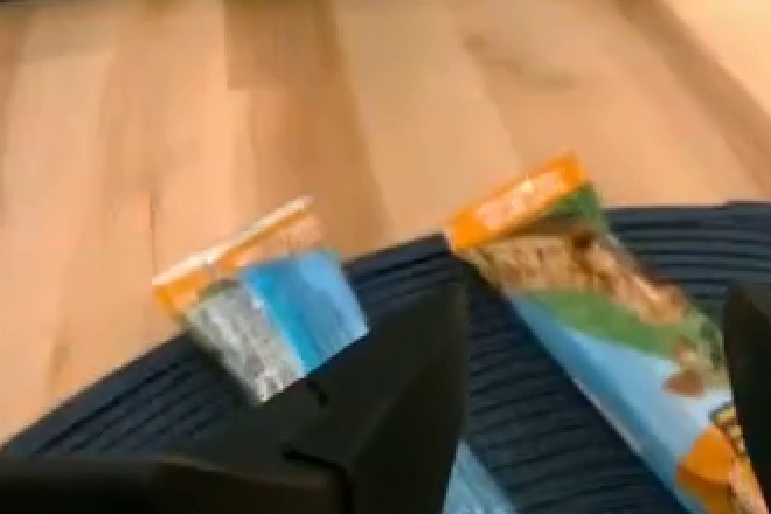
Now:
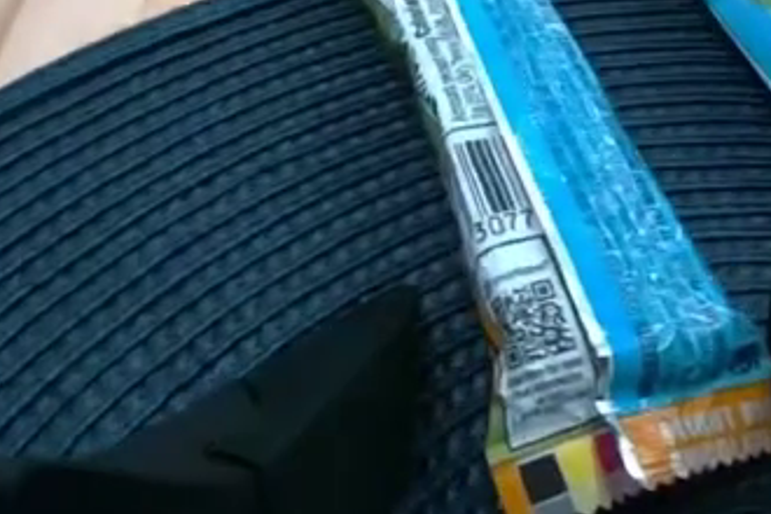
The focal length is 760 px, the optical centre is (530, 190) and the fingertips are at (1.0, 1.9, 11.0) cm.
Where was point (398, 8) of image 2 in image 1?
[263, 384]
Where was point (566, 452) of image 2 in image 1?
out of view
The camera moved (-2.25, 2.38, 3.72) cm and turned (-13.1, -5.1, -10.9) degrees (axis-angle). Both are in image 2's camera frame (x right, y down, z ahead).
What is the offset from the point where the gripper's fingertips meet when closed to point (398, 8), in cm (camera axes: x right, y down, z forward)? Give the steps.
Same point in image 1: (263, 384)
Lens distortion: small
Corrected for the turn = (263, 384) rotated by (13.1, 5.1, 10.9) degrees = (328, 160)
Disparity in y = 160 - 8 = 152 px
Pixels from centre = 160 - 190 = -30 px
Depth = (focal length * move down - pixels from centre * move ahead) / disparity = (760 * 2.38 - (-30) * 3.72) / 152 = (1808.8 - (-111.6)) / 152 = 1920.4 / 152 = 12.6 cm
Right of the camera = (x - centre x) * depth / focal length = (398 - 530) * 12.6 / 760 = -2.2 cm
Down from the camera = (y - centre y) * depth / focal length = (8 - 190) * 12.6 / 760 = -3.0 cm
Offset = (right, down, depth) - fingertips = (-2.2, -3.0, 12.6) - (1.0, 1.9, 11.0) = (-3.2, -4.9, 1.6) cm
Between the fingers? no
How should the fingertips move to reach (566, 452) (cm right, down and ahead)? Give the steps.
Same point in image 1: out of view, so can't triangulate
Depth by eye ~ 9.3 cm
Right of the camera = (x - centre x) * depth / focal length = (566 - 530) * 9.3 / 760 = 0.4 cm
Down from the camera = (y - centre y) * depth / focal length = (452 - 190) * 9.3 / 760 = 3.2 cm
Offset = (right, down, depth) - fingertips = (0.4, 3.2, 9.3) - (1.0, 1.9, 11.0) = (-0.6, 1.3, -1.7) cm
Between the fingers? yes
